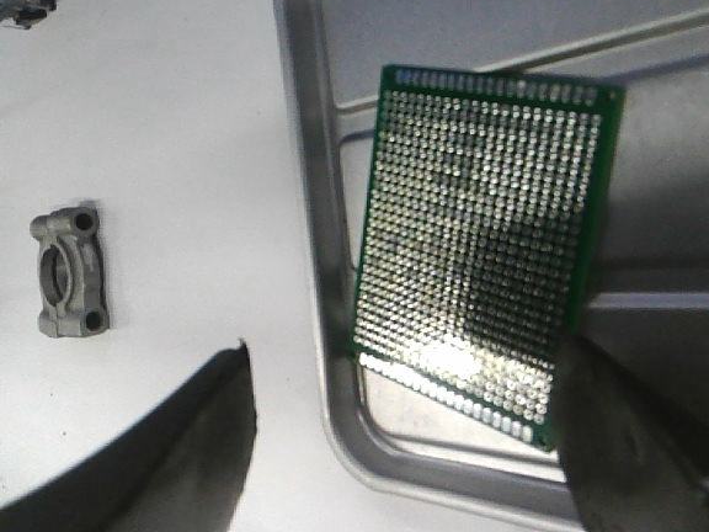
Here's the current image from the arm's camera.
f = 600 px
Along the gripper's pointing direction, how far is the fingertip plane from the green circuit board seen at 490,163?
3.4 cm
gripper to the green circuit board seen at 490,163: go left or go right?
right
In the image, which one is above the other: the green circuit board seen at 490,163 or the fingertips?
the green circuit board seen at 490,163
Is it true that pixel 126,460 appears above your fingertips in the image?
no
